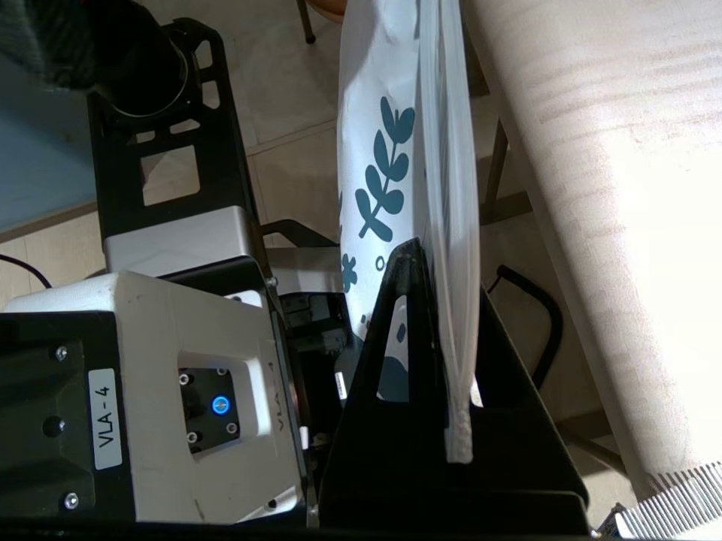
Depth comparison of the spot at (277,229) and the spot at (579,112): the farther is the spot at (277,229).
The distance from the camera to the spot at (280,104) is 47.6 inches.
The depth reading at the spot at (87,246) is 48.7 inches.
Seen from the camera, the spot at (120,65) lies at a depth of 18.0 inches.
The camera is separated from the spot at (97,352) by 8.5 inches.
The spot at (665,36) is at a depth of 9.8 inches.
